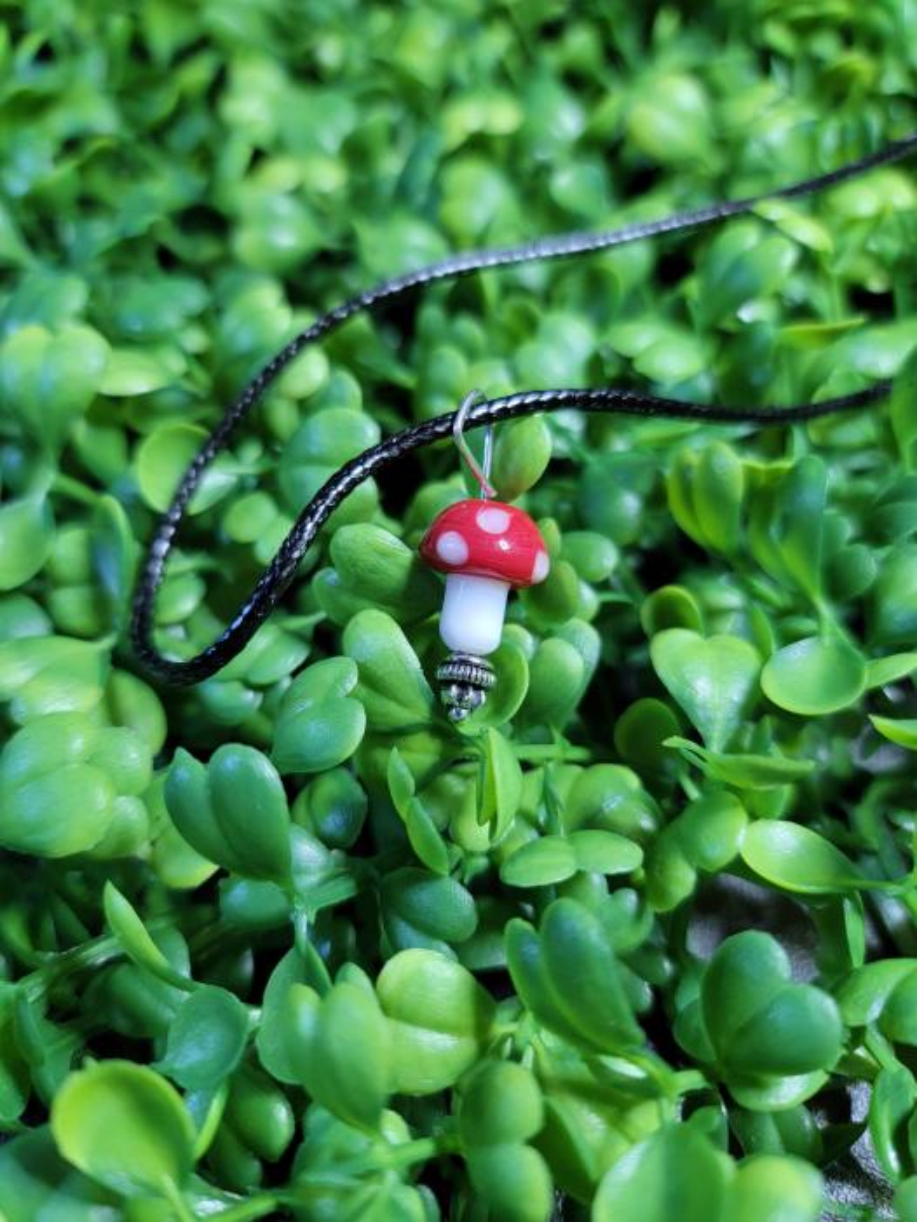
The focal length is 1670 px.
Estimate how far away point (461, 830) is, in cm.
18.3
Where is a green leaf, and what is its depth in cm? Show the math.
Location: (586, 977)
Endpoints: (555, 902), (618, 1052)
Size in pixels = √((618 − 555)² + (1052 − 902)²) = 163 px
Real size ≈ 1.5 cm
Depth = focal length × real size ÷ size in pixels = 1670 × 1.5 ÷ 163 = 15.4 cm
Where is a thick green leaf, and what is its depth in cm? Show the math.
Location: (433, 1020)
Endpoints: (426, 950), (438, 1090)
Size in pixels = √((438 − 426)² + (1090 − 950)²) = 141 px
Real size ≈ 1.4 cm
Depth = focal length × real size ÷ size in pixels = 1670 × 1.4 ÷ 141 = 16.6 cm
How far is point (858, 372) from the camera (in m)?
0.23
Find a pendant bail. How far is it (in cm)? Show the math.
Location: (466, 448)
Endpoints: (466, 394), (487, 499)
Size in pixels = √((487 − 466)² + (499 − 394)²) = 107 px
Real size ≈ 1.3 cm
Depth = focal length × real size ÷ size in pixels = 1670 × 1.3 ÷ 107 = 20.3 cm
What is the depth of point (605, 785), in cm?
18.9
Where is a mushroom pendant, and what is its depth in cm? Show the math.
Location: (478, 590)
Endpoints: (457, 720), (494, 501)
Size in pixels = √((494 − 457)² + (720 − 501)²) = 222 px
Real size ≈ 2.5 cm
Depth = focal length × real size ÷ size in pixels = 1670 × 2.5 ÷ 222 = 18.8 cm
